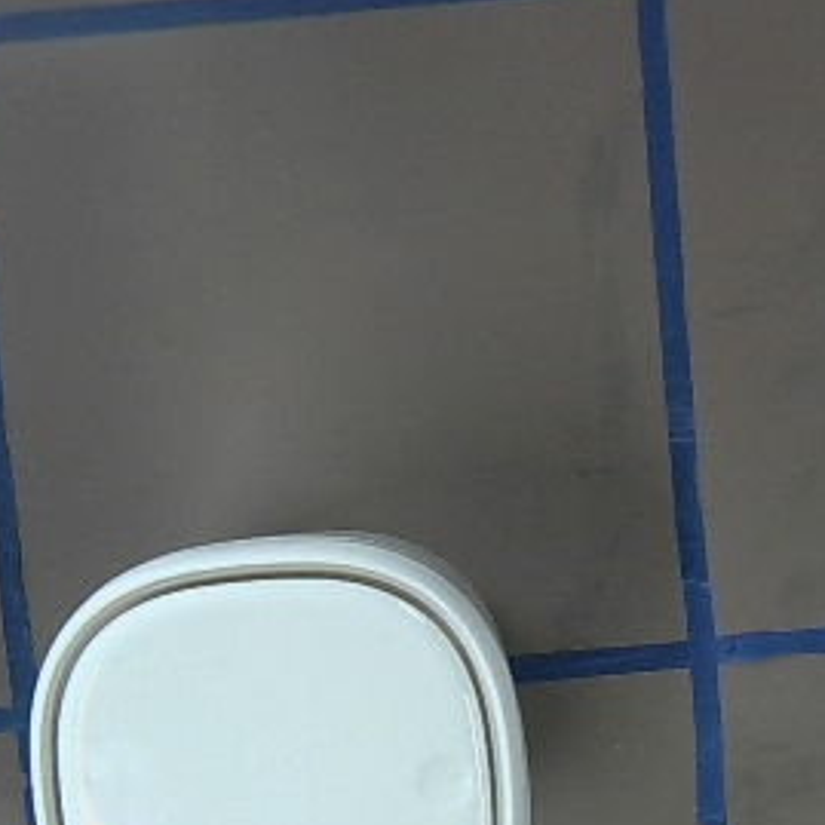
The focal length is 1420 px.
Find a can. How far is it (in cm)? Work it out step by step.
Position in the image: (277, 780)
Edge pixels: (34, 812), (524, 751)
Apparent span = √((524 - 34)² + (812 - 751)²) = 494 px
Actual span ≈ 13.5 cm
Distance = focal length · actual span / apparent span = 1420 · 13.5 / 494 = 38.8 cm
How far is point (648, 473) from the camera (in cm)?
50.5
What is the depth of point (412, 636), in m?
0.38
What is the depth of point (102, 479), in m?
0.50
